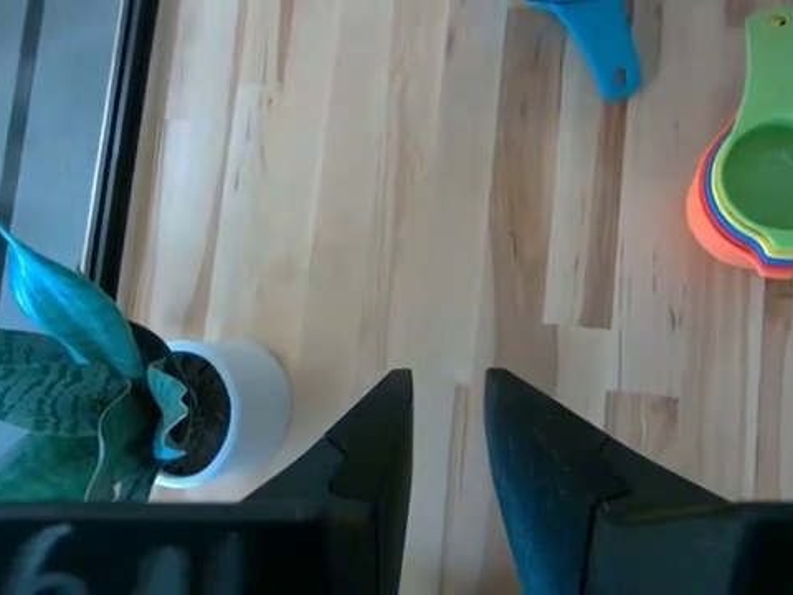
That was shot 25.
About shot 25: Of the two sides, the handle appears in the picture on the right.
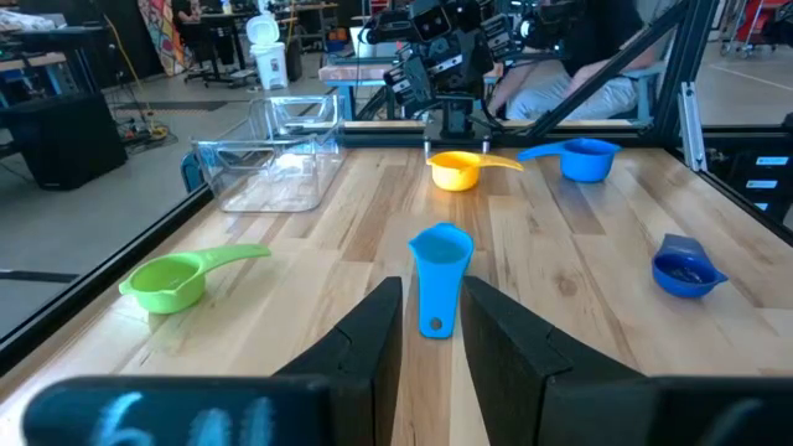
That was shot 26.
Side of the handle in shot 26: left.
